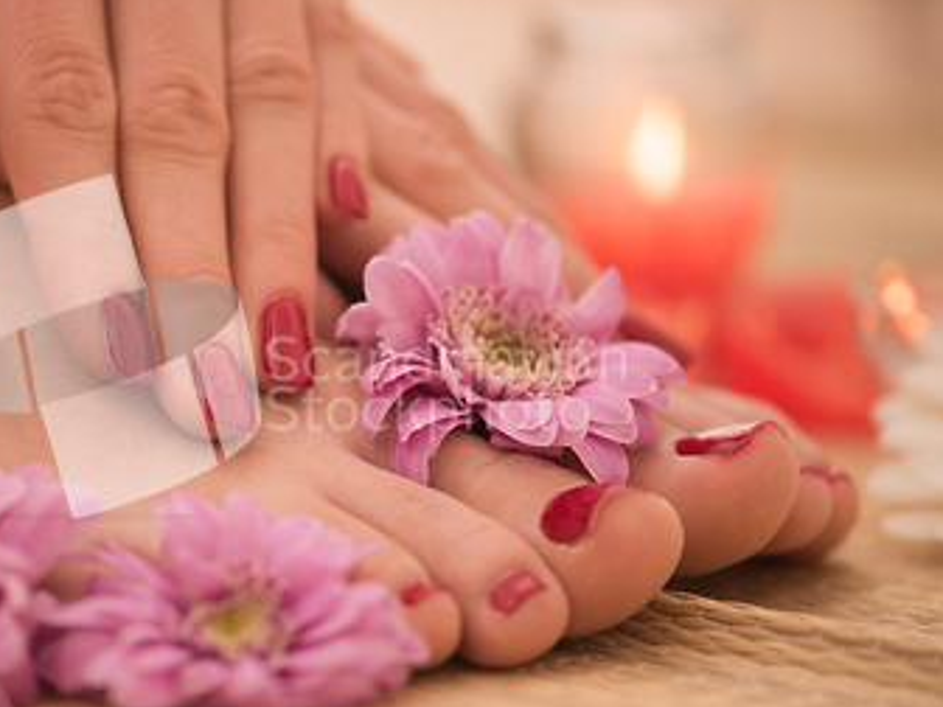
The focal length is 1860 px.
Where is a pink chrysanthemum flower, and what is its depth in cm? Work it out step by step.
Pixel: (234, 621)
Endpoints: (51, 624), (399, 618)
Size in the image = sqrt((399 - 51)^2 + (624 - 618)^2) = 348 px
Actual size: about 5.1 cm
Depth = focal length * actual size / size in the image = 1860 * 5.1 / 348 = 27.3 cm
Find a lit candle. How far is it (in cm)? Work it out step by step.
Pixel: (666, 209)
Endpoints: (551, 180), (750, 245)
Size in the image = sqrt((750 - 551)^2 + (245 - 180)^2) = 209 px
Actual size: about 6.0 cm
Depth = focal length * actual size / size in the image = 1860 * 6.0 / 209 = 53.4 cm
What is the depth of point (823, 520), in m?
0.34
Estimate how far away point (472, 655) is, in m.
0.29
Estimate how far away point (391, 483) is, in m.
0.32
